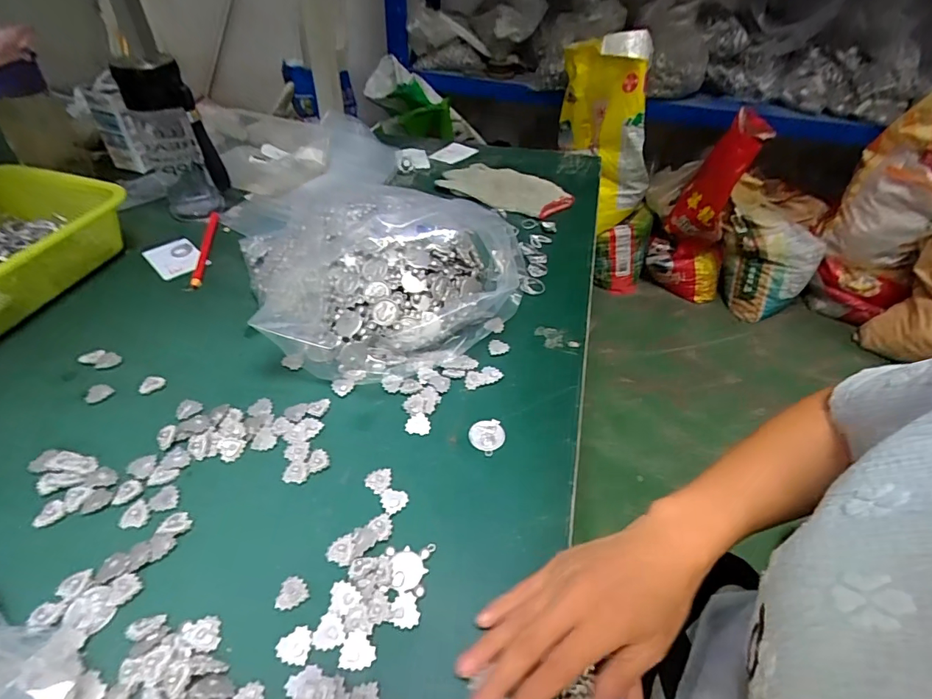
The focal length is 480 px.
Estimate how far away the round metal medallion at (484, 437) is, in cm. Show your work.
Edges: (468, 437), (505, 437)
Actual size ≈ 3.1 cm
Size in the image = 505 - 468 = 37 px
Distance from the camera = focal length · actual size / size in the image = 480 · 3.1 / 37 = 40.2 cm
